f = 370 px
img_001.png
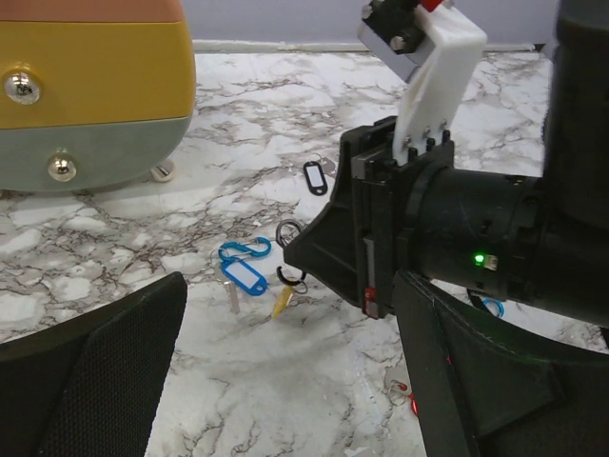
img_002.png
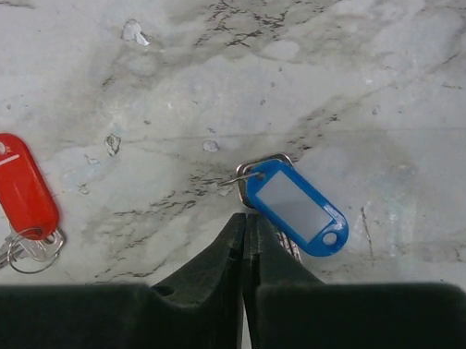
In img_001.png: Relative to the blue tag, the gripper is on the right.
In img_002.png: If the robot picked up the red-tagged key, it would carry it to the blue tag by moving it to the right in the frame.
